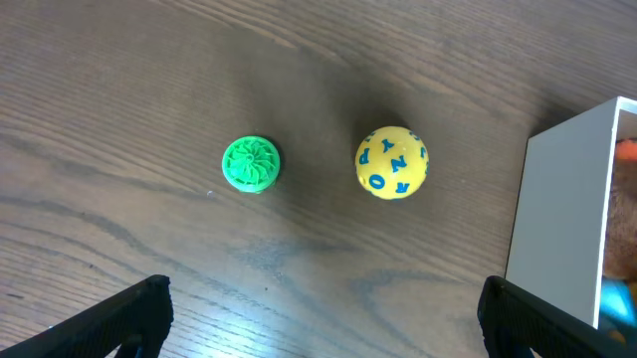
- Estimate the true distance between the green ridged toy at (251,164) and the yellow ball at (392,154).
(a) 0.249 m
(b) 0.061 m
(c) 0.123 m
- c
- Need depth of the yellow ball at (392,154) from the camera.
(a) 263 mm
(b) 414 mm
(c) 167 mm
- a
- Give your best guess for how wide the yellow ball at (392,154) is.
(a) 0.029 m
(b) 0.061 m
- b
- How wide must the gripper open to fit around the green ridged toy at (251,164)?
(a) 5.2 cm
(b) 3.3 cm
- a
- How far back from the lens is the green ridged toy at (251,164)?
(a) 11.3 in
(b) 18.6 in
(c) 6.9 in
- a
